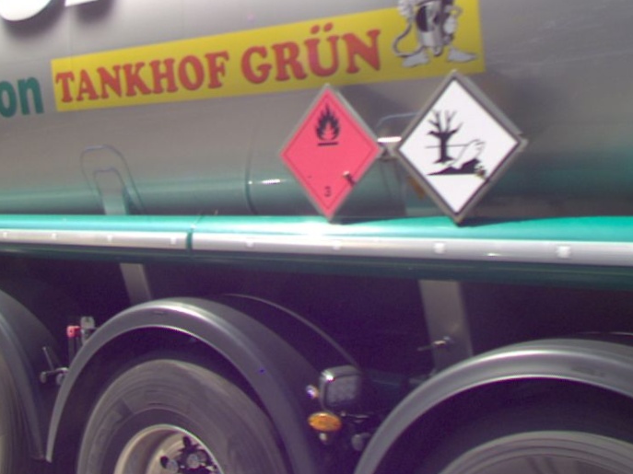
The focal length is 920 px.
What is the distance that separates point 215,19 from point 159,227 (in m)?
0.65

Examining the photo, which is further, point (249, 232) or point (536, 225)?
point (249, 232)

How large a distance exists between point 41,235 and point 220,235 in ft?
2.87

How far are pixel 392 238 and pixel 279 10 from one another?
767 millimetres

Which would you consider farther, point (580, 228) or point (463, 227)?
point (463, 227)

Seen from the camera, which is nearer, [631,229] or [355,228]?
[631,229]

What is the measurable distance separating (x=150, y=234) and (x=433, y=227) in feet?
3.19

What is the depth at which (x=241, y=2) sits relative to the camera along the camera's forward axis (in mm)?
2695

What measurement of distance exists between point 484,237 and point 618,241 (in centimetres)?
30

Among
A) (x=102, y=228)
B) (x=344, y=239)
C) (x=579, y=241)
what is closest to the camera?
(x=579, y=241)

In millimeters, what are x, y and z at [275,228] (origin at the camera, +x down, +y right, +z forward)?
(-24, -117, 2578)

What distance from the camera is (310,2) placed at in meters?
2.55

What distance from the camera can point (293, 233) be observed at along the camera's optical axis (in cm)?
253

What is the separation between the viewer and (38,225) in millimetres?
3317

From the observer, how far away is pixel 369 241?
2.34 m

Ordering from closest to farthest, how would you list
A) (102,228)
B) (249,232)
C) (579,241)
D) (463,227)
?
(579,241) < (463,227) < (249,232) < (102,228)

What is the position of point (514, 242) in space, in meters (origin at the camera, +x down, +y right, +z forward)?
(0.01, 0.44, 2.10)

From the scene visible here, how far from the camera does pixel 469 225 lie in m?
2.19

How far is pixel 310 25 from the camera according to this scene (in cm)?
257

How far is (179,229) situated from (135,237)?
0.59 ft

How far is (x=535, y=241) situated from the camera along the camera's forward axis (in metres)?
2.06

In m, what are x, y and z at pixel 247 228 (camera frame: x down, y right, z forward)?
(-0.02, -0.20, 2.66)

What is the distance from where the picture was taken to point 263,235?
8.32 feet
